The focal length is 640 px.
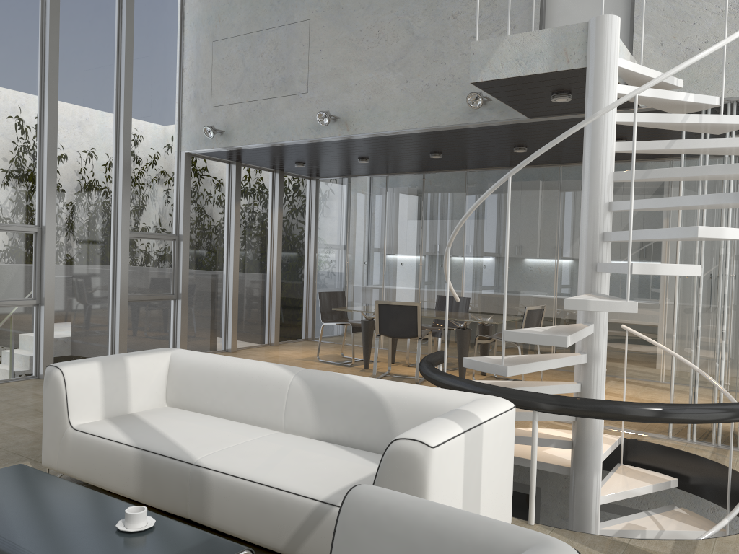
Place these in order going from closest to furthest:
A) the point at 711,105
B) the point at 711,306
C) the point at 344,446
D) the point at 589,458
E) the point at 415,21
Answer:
the point at 344,446 < the point at 589,458 < the point at 711,105 < the point at 711,306 < the point at 415,21

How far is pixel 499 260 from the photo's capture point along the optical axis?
28.9 feet

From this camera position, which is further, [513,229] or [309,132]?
[513,229]

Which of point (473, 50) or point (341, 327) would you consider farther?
point (341, 327)

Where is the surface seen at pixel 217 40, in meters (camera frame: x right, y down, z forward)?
(-1.88, -2.92, 7.91)

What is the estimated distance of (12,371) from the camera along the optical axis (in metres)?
6.63

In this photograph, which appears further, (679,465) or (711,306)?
(711,306)

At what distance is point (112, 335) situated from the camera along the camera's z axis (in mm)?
7586

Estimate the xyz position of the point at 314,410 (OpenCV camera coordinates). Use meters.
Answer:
(-0.31, 0.74, 3.55)

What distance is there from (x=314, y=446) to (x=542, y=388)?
5.24 feet

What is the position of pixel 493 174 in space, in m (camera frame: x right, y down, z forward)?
(1.72, -1.41, 8.85)

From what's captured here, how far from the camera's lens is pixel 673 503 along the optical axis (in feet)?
19.3

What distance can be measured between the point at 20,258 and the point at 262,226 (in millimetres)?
3678

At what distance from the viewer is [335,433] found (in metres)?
3.46

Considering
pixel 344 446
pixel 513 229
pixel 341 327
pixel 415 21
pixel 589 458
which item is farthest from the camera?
pixel 341 327

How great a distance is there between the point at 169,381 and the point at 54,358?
352 cm

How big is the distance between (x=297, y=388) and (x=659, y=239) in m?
2.21

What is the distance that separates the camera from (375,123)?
21.8 feet

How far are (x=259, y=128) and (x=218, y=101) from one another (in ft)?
2.64

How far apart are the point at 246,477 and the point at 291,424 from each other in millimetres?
726

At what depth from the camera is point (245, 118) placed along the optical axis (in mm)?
7660

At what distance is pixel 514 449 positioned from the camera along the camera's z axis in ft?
15.6

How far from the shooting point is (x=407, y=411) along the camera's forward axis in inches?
128
